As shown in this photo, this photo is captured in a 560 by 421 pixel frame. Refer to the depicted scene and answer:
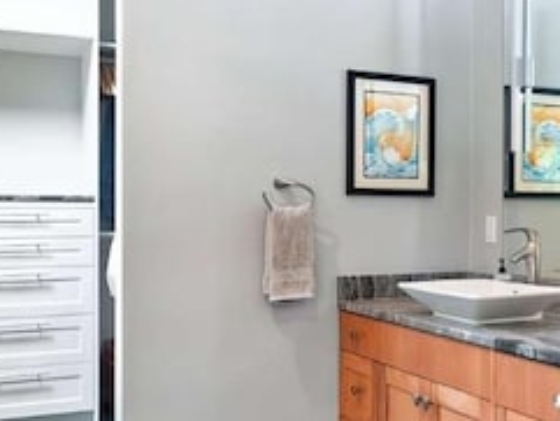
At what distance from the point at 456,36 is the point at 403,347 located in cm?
142

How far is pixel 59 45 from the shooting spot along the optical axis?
491cm

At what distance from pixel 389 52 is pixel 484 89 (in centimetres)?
41

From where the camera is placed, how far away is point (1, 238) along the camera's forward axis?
4.61 metres

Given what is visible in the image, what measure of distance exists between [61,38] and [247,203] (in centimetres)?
199

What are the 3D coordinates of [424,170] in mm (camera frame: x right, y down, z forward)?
(587, -159, 3457)

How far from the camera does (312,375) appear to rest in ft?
10.8

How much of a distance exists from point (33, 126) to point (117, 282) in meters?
2.33

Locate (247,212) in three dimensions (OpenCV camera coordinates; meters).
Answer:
(-0.11, 0.01, 3.22)

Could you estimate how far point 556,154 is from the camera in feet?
9.75

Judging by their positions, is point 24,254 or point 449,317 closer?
point 449,317

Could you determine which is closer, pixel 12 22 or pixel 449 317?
pixel 449 317

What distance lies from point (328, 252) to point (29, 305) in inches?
78.4

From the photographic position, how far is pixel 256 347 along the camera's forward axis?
127 inches

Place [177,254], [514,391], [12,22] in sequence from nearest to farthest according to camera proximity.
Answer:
1. [514,391]
2. [177,254]
3. [12,22]

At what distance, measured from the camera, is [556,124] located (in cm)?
298

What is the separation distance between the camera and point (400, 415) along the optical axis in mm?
2808

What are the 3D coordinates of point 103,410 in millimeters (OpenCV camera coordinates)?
(-974, 1134, 4966)

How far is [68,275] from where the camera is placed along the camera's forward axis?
471cm

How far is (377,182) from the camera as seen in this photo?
3385 mm

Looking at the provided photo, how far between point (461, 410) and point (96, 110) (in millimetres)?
3049

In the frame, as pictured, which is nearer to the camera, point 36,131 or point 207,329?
point 207,329

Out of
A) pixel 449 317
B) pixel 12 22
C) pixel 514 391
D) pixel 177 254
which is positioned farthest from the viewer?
pixel 12 22
